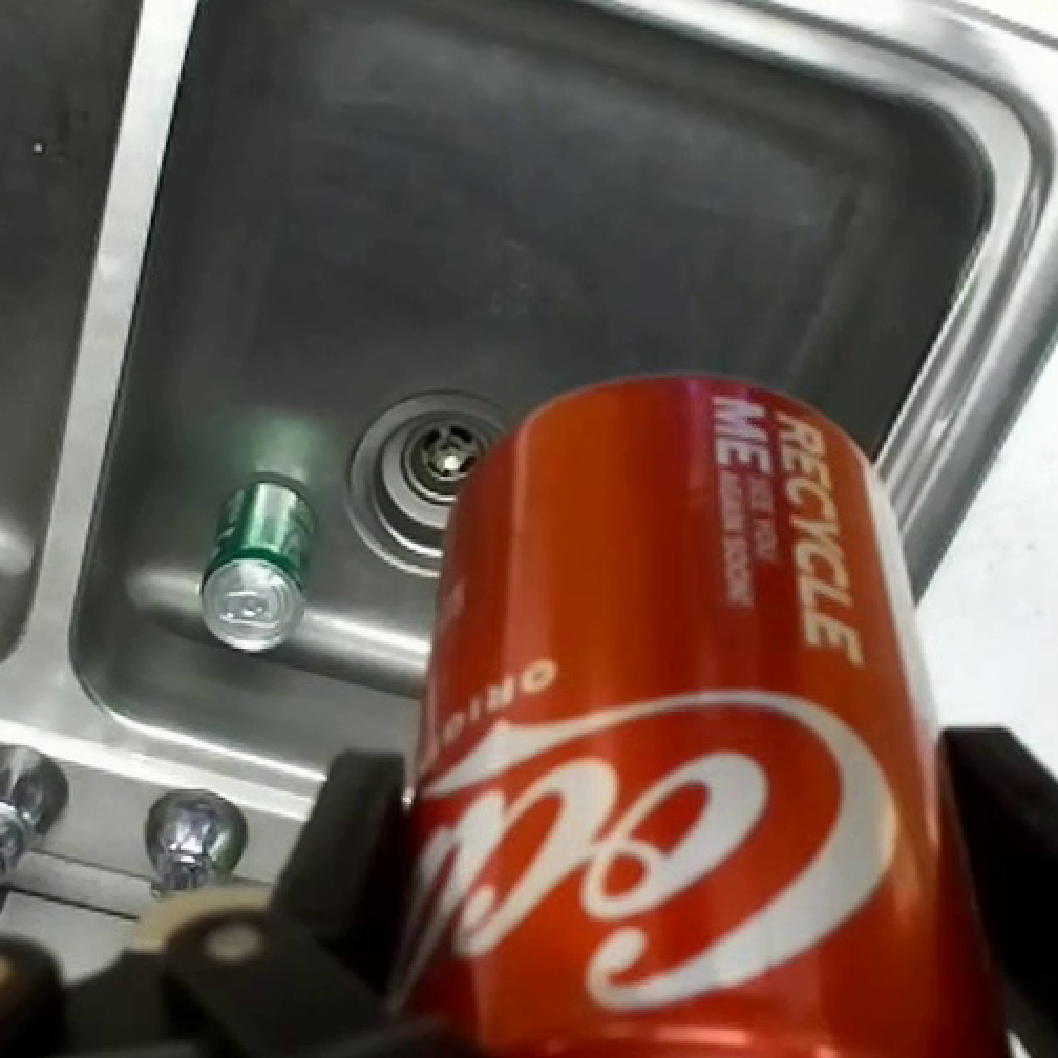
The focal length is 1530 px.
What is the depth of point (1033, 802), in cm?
14.4
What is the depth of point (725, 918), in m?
0.126
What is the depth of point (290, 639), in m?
0.910
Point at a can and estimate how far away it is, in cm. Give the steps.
Position in the image: (672, 756)
Edge pixels: (416, 762), (941, 762)
Size in the image = 941 - 416 = 525 px
Physical size: about 5.1 cm
Depth = focal length * physical size / size in the image = 1530 * 5.1 / 525 = 14.9 cm
